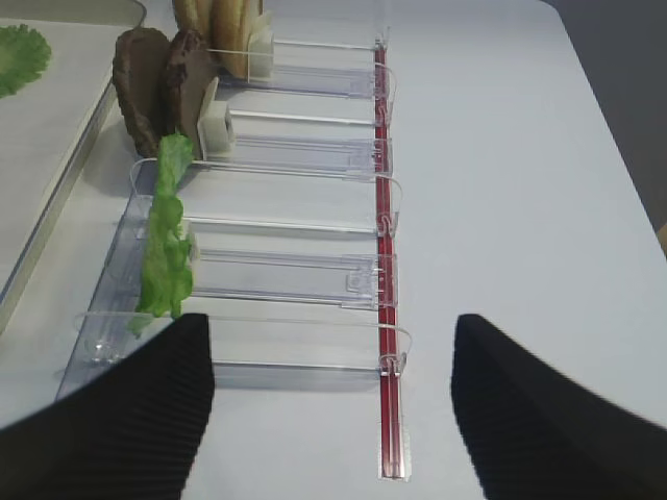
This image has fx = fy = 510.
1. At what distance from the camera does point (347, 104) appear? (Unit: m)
About 0.453 m
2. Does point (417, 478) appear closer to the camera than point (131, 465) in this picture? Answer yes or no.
No
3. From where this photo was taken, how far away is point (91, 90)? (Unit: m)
About 0.438 m
